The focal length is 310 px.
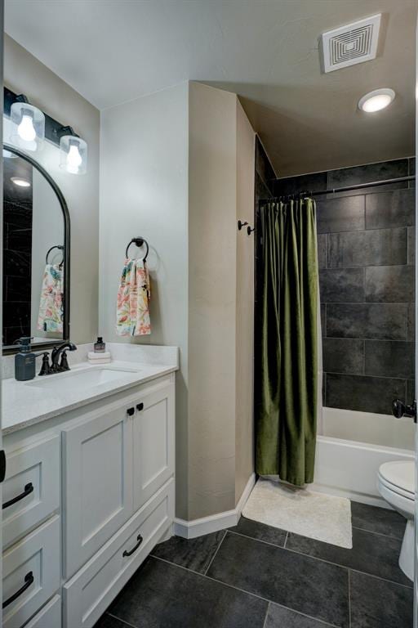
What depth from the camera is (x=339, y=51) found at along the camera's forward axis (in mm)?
1493

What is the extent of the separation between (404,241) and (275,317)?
127 cm

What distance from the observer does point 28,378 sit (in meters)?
1.43

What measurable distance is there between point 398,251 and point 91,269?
7.62 feet

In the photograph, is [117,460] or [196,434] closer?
[117,460]

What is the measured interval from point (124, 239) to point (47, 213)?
0.43 meters

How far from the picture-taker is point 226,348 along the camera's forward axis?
70.3 inches

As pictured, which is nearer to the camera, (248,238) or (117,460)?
(117,460)

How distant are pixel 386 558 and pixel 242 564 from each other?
2.42ft

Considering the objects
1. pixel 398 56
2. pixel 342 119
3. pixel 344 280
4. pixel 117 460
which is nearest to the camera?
pixel 117 460

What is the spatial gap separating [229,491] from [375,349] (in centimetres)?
164

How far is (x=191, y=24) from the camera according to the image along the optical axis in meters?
1.38

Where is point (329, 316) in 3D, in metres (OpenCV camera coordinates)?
(1.05, 0.02, 2.73)

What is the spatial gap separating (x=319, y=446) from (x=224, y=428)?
2.76ft

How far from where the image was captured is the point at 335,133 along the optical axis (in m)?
2.19

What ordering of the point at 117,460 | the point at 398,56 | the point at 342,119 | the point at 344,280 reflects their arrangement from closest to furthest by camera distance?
the point at 117,460, the point at 398,56, the point at 342,119, the point at 344,280

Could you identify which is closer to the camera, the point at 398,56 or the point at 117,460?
the point at 117,460

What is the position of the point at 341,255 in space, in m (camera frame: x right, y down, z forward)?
(1.13, -0.50, 2.68)

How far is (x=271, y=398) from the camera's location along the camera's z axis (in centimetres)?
219

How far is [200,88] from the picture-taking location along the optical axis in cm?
173

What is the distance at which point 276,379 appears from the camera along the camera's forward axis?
221 centimetres

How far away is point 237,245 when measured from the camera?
6.05 feet

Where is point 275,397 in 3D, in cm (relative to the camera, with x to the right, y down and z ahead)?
(47, 59, 220)
